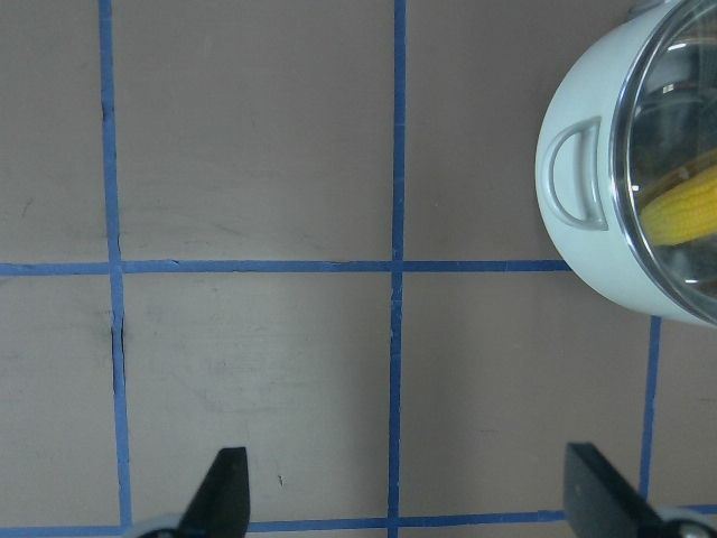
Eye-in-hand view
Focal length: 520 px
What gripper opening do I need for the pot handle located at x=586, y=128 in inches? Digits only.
1.4
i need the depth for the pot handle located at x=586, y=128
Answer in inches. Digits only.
13.0
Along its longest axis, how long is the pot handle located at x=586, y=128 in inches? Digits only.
2.5
